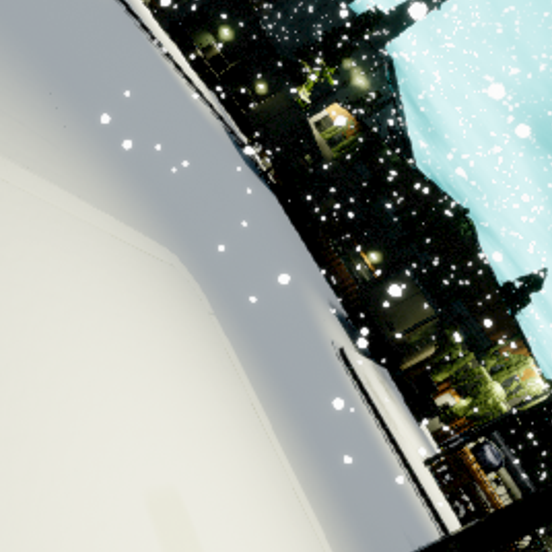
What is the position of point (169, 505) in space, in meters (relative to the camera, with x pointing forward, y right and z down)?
(6.13, -0.96, 1.91)

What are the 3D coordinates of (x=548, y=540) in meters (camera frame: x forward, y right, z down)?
(48.28, 15.84, 15.20)

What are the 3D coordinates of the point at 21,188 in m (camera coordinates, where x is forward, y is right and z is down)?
(6.38, -2.59, -0.87)

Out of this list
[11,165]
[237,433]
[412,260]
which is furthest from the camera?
[412,260]

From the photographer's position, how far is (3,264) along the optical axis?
531cm

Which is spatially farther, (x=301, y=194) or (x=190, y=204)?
(x=301, y=194)

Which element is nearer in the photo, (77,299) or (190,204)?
(77,299)

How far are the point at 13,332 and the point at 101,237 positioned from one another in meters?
3.08

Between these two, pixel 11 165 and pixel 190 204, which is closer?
pixel 11 165

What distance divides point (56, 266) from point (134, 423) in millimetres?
1605

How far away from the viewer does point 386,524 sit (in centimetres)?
1665

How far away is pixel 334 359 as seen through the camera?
2461 centimetres

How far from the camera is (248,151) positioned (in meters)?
9.26

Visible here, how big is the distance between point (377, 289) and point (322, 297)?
9.57ft

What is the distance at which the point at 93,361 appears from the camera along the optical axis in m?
6.08

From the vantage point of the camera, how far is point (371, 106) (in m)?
67.8

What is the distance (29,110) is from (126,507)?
18.5 ft

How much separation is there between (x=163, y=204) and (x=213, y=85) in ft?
96.6

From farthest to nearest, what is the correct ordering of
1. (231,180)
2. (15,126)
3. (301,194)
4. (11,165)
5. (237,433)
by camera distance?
(301,194)
(231,180)
(237,433)
(15,126)
(11,165)

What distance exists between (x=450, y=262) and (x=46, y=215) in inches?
1762

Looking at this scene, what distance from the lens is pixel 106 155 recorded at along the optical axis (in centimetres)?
1110

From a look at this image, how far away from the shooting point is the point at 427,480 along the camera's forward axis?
27.1 metres

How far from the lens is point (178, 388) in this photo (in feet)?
25.5
